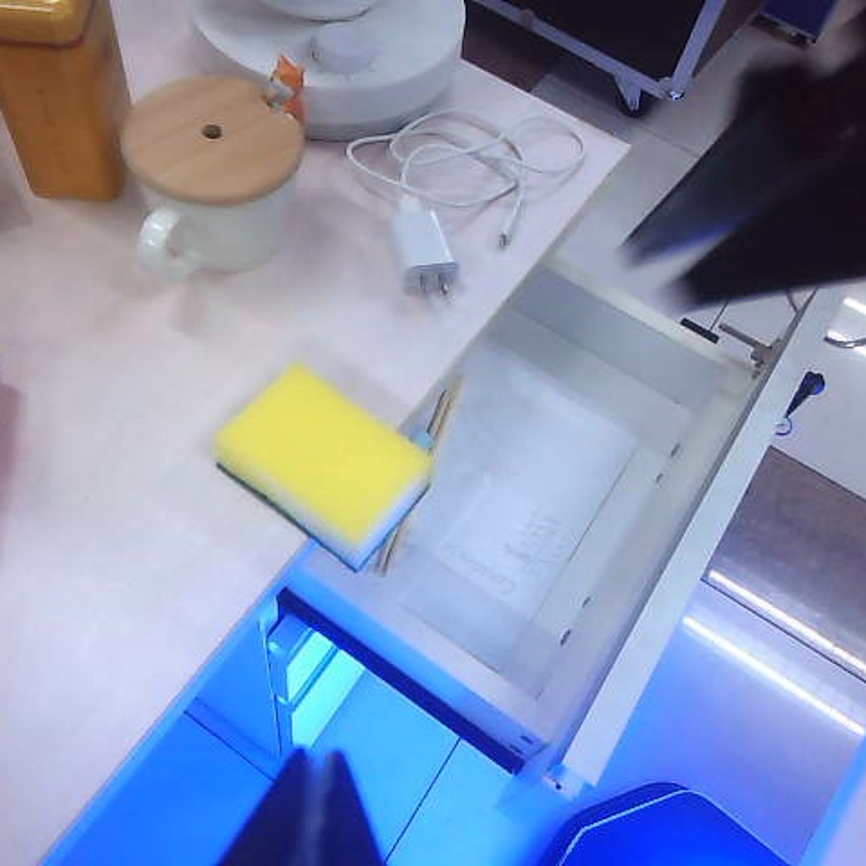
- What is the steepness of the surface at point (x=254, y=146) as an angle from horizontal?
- around 2 degrees
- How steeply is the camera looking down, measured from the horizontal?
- around 58 degrees
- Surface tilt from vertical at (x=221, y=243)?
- around 12 degrees
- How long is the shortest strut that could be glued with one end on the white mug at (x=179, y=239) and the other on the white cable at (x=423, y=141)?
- around 104mm
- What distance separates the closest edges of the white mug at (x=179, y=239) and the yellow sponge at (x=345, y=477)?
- around 91mm
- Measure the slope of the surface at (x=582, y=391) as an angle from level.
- around 1 degree
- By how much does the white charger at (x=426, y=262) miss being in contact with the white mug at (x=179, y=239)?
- around 68mm
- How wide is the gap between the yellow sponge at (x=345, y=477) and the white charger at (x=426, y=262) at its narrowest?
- around 107mm
